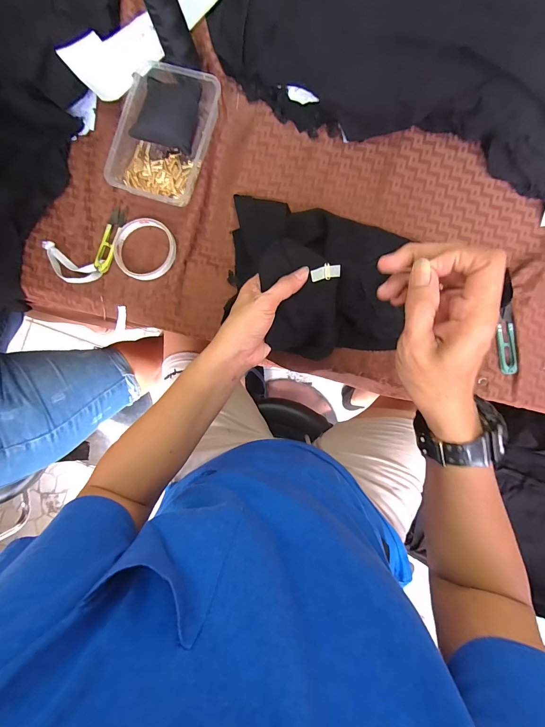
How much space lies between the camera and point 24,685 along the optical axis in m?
0.170

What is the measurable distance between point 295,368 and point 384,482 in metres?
0.239

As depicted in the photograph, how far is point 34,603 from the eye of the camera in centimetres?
20.9

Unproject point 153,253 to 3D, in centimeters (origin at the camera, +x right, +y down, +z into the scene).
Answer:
(-16.9, -15.7, 44.0)

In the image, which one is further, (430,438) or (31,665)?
(430,438)

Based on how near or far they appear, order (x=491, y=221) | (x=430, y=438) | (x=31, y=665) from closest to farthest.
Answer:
(x=31, y=665)
(x=430, y=438)
(x=491, y=221)

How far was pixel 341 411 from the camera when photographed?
105.3 cm

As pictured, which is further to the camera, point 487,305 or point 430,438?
point 430,438

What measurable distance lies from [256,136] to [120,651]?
1.884 ft

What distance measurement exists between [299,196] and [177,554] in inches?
18.03

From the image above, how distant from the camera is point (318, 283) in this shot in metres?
0.331

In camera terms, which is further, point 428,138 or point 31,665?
point 428,138

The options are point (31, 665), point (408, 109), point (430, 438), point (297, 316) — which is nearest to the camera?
point (31, 665)

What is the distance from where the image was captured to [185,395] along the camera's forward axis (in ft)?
1.074

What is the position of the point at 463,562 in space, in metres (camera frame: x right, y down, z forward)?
(0.174, 0.181, 0.280)

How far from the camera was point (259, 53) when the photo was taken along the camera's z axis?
0.393m

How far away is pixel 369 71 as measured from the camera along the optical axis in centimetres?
37.3

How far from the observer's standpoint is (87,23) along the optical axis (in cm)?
41.1

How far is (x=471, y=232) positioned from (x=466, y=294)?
302mm

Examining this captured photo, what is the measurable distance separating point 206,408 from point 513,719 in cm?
31.4

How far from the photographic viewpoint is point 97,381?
61.3 cm

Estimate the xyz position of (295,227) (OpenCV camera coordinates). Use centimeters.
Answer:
(3.2, -18.7, 42.4)

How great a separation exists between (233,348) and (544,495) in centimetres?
57.5
